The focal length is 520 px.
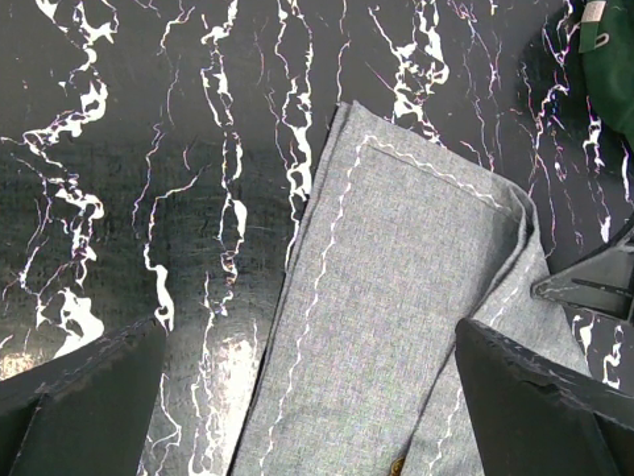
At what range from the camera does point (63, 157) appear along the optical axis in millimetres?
342

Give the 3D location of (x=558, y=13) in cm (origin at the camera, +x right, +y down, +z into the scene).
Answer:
(24.4, -22.7, 52.5)

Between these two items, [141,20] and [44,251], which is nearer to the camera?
[44,251]

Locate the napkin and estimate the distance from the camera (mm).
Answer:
[397,310], 415 mm

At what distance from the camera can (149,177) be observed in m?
0.360

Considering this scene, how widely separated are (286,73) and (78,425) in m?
0.355

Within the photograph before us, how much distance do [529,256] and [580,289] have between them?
52mm

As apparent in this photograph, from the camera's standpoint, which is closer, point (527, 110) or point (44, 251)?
point (44, 251)

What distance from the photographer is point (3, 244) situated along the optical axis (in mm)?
323

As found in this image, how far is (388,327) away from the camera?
1.346 ft

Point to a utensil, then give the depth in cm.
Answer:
(394, 474), 39.6 cm

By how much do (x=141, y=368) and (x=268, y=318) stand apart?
25.1 cm

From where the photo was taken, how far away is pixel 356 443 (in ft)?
1.271

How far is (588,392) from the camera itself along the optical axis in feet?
0.290

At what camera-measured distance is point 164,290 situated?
35.4 centimetres

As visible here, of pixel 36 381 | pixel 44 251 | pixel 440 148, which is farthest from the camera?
pixel 440 148

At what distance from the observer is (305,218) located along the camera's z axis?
0.396m

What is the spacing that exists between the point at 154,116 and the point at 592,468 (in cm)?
35.3

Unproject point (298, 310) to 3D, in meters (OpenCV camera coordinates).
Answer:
(-0.014, 0.055, 0.385)
